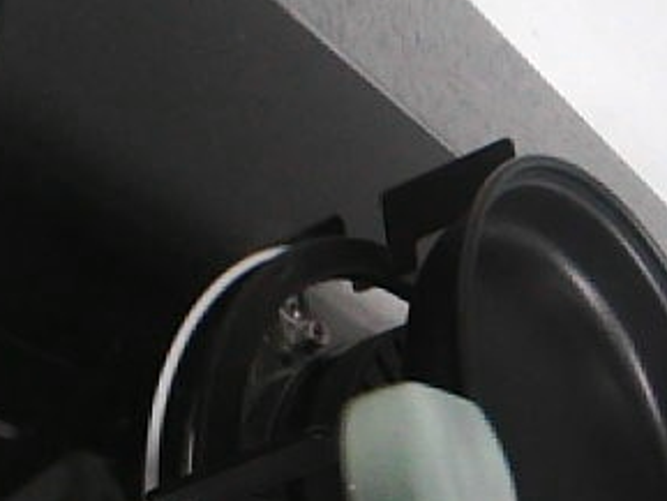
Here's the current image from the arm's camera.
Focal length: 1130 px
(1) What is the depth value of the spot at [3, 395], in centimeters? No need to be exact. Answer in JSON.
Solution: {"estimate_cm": 26}
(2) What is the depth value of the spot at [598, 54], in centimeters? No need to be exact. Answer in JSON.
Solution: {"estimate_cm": 53}
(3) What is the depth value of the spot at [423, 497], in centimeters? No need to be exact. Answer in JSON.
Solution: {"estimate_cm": 15}
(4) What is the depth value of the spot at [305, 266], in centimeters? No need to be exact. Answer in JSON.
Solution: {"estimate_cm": 33}
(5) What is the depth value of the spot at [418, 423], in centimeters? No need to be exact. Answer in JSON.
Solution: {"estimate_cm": 16}
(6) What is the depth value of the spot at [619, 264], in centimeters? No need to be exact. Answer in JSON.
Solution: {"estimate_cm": 35}
